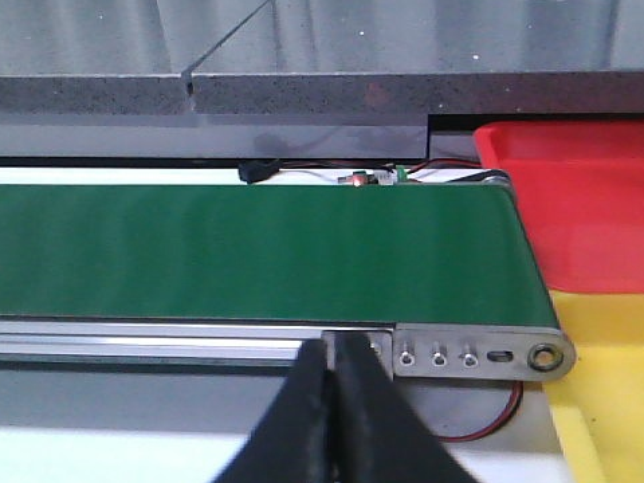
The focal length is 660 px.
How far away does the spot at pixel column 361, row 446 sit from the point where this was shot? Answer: approximately 8.0 cm
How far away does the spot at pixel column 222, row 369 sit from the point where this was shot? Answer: approximately 38.2 cm
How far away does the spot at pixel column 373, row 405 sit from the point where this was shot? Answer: approximately 8.8 cm
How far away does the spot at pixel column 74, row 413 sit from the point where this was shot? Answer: approximately 36.8 cm
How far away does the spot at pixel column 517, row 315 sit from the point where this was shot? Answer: approximately 30.9 cm
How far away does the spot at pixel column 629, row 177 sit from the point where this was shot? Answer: approximately 57.0 cm
